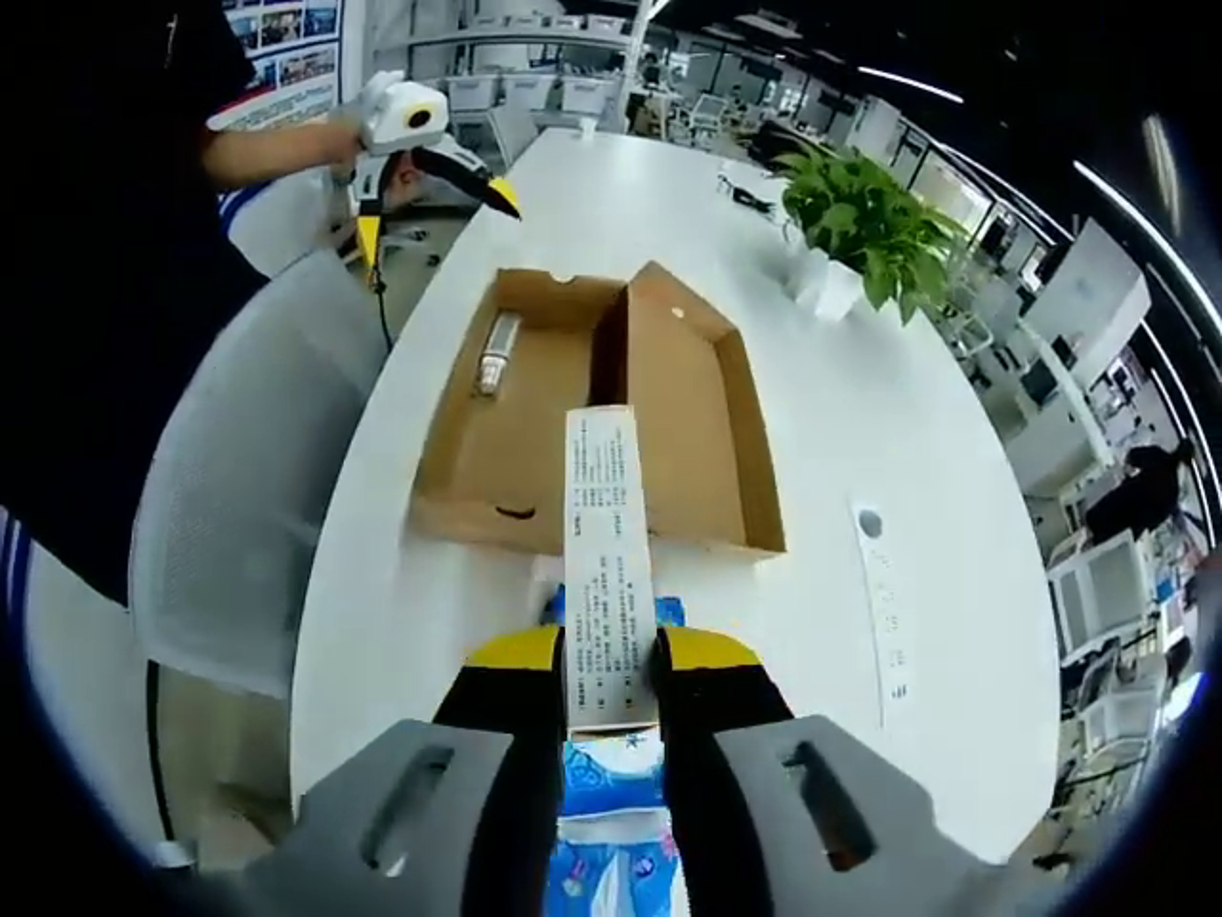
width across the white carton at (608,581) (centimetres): 2.7
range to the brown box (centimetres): 39.2
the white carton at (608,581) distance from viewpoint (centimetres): 11.9
